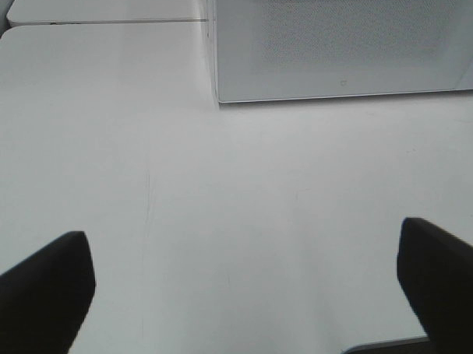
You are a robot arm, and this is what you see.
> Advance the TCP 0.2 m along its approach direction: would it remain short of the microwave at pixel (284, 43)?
Yes
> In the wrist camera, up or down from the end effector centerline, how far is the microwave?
Up by 0.037 m
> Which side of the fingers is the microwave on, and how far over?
Right by 0.051 m
